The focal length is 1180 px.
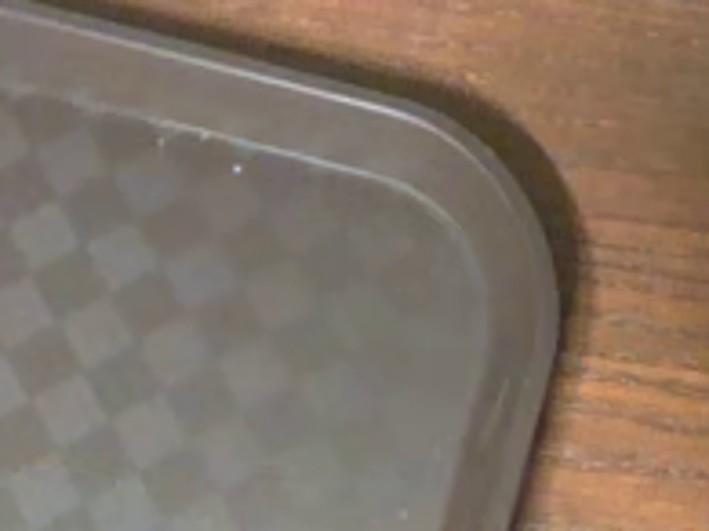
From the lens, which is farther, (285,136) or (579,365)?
(285,136)

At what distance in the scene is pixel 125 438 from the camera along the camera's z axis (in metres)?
0.262

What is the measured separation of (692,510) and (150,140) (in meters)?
0.143

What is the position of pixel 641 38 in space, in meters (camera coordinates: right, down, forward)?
(0.065, -0.052, 0.269)

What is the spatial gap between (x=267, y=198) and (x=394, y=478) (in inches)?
2.66

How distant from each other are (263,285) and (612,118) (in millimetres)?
85

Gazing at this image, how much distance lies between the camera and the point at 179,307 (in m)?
0.268

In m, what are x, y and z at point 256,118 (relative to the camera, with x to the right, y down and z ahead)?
(-0.019, -0.031, 0.274)

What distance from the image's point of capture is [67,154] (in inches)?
11.09

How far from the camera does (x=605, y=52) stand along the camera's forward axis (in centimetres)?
26.9

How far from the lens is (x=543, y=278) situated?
0.833ft

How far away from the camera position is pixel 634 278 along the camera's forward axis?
25.5cm

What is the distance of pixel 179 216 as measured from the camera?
27.3 centimetres

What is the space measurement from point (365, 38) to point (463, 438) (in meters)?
0.094

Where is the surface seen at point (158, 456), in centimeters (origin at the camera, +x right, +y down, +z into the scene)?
(-4.0, 4.1, 26.0)

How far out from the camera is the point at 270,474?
0.255m

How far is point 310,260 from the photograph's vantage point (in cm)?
26.5

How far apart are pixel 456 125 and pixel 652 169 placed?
44mm
